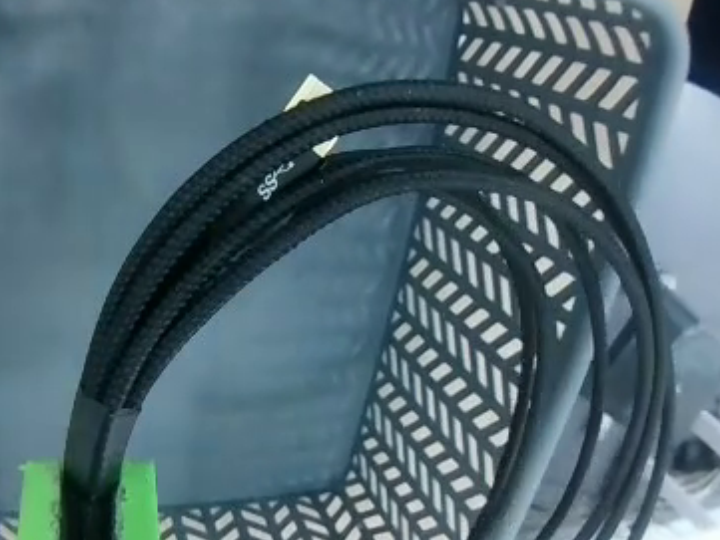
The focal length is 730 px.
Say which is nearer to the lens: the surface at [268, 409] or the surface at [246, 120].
surface at [246, 120]
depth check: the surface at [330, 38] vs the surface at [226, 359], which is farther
surface at [226, 359]
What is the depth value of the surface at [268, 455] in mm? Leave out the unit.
374
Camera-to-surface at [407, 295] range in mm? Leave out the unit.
353
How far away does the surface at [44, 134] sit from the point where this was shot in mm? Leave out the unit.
284
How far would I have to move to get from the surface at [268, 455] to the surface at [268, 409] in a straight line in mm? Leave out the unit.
30
